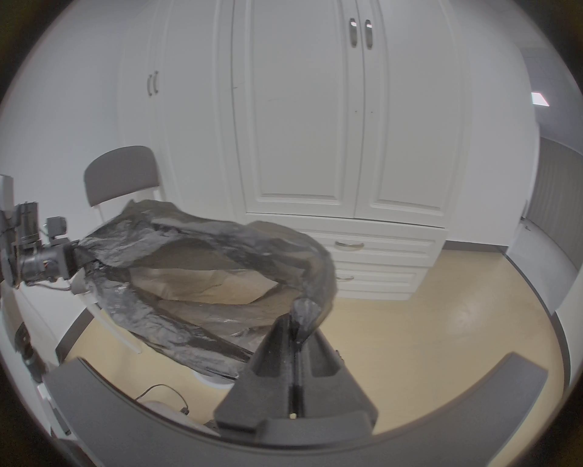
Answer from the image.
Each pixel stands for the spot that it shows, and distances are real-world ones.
Quick check: how far is the point at 383,232 from the point at 403,212? No need to be exact. Reply in plain English.
=> Looks like 10 centimeters.
The point at 397,283 further away than the point at 213,155? (yes/no)
=> yes
how far away is the point at 307,137 from the camera in this shot
No need to be exact. Reply in plain English.
=> Estimated at 42 centimeters.
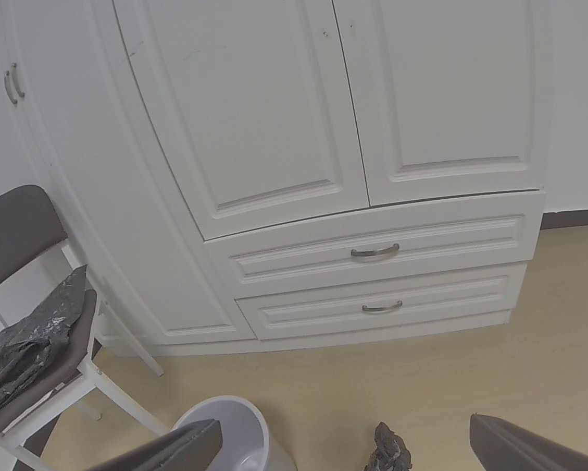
Quick check: how far is the point at 178,381 from the point at 493,431? No need to be exact. Reply in plain English.
=> Looks like 104 centimeters.
The point at 493,431 further away than the point at 277,88? (yes/no)
=> no
how far away is the point at 433,104 from the camera in this shot
No need to be exact. Reply in plain English.
=> Estimated at 43 centimeters.
